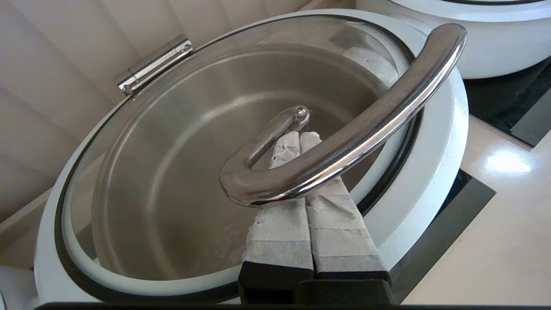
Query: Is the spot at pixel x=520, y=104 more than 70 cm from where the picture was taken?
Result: No.
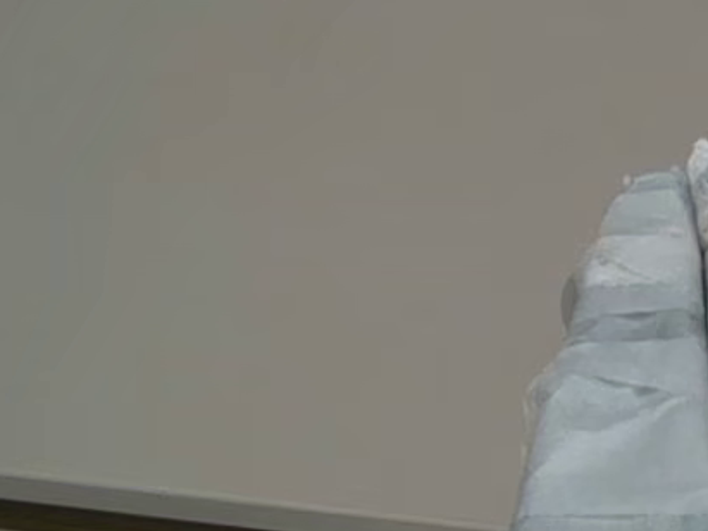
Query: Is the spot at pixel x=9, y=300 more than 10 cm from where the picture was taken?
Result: Yes.
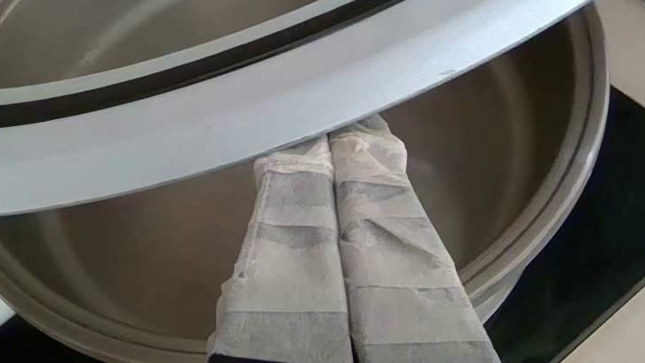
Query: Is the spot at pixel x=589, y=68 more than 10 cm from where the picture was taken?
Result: Yes.
